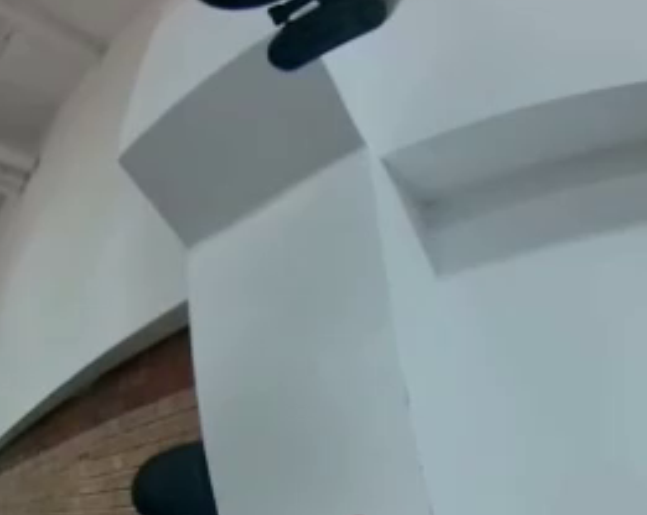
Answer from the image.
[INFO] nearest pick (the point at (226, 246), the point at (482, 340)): the point at (482, 340)
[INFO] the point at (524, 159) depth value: 581 millimeters
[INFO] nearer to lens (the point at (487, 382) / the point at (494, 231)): the point at (487, 382)
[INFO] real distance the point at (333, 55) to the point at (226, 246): 338 millimeters
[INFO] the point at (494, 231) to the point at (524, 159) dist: 132 millimeters
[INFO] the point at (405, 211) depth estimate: 597 millimeters
